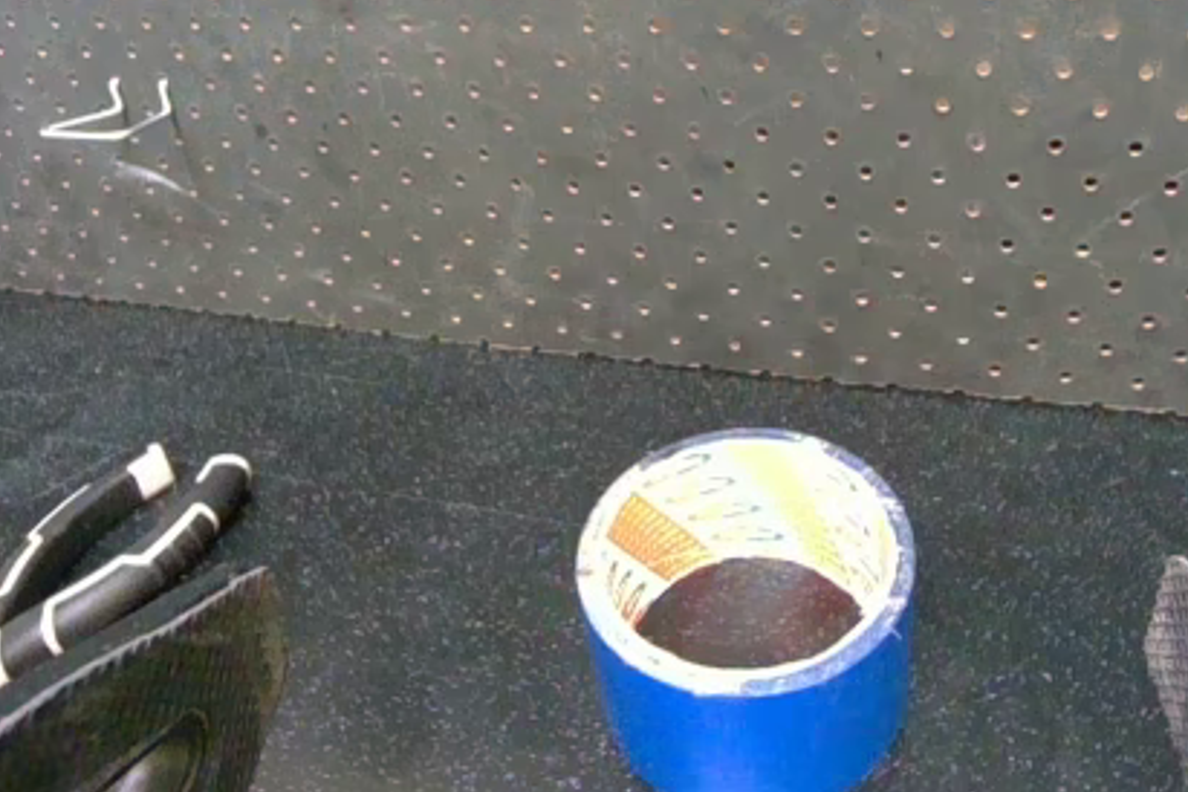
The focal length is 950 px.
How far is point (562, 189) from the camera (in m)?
0.386
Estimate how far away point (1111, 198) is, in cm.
33.0
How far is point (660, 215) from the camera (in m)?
0.380
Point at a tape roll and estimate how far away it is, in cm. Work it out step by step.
Pixel: (784, 726)
Edge pixels: (585, 614), (911, 614)
Size in the image = 911 - 585 = 326 px
Real size ≈ 8.0 cm
Distance = focal length * real size / size in the image = 950 * 8.0 / 326 = 23.3 cm
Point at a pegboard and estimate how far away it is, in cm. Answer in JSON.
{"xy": [1091, 93], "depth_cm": 31.7}
